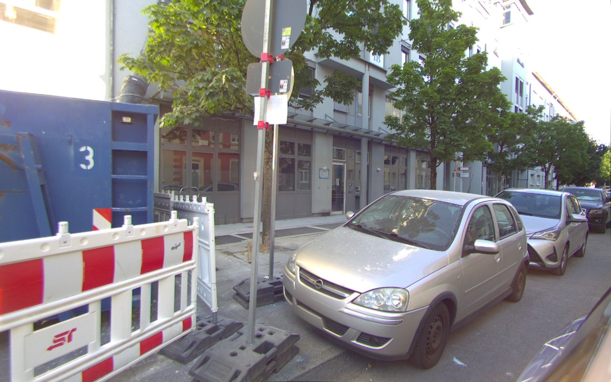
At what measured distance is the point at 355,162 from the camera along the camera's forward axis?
1507cm

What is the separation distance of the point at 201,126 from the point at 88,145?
7.19m

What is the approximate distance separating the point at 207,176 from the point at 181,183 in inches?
32.3

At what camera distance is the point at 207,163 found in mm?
20422

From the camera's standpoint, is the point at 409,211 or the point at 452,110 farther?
the point at 452,110

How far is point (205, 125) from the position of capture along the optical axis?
9905mm

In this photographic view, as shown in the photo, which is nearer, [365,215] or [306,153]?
[365,215]

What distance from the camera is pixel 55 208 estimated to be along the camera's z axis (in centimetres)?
276

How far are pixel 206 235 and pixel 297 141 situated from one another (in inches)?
226

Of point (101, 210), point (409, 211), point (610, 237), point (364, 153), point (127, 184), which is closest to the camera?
point (101, 210)

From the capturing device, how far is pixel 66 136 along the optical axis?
110 inches

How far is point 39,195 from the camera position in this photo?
8.49 ft

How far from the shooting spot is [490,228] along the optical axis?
3722 millimetres

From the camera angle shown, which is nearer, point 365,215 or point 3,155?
point 3,155

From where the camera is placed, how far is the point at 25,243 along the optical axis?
8.77ft

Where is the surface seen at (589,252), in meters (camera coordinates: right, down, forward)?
(7.04, 1.54, 7.72)

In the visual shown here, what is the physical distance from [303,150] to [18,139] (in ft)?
37.4

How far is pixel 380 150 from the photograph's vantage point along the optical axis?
53.0 ft

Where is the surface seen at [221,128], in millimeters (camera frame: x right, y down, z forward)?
(-2599, -1837, 10270)

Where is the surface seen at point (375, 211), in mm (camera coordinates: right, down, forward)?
(936, 295, 3993)

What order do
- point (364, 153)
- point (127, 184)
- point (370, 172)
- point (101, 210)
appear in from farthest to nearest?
1. point (370, 172)
2. point (364, 153)
3. point (127, 184)
4. point (101, 210)

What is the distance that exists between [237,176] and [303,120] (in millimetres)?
2942

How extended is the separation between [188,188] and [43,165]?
275 inches
